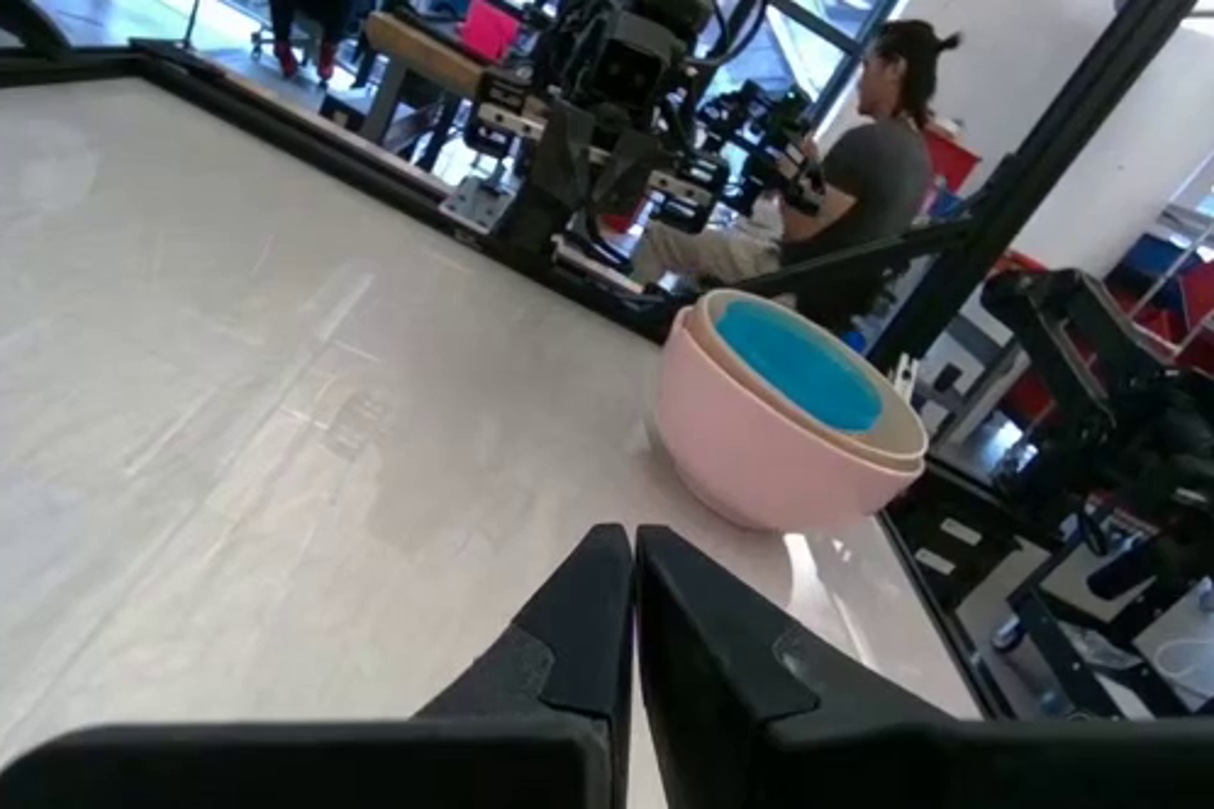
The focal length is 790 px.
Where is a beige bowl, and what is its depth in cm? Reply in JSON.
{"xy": [900, 422], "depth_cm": 53.0}
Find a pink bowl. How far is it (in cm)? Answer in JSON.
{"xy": [764, 471], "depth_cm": 47.2}
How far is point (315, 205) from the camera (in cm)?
65.9
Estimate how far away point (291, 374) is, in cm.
42.6
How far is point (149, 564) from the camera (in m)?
0.280
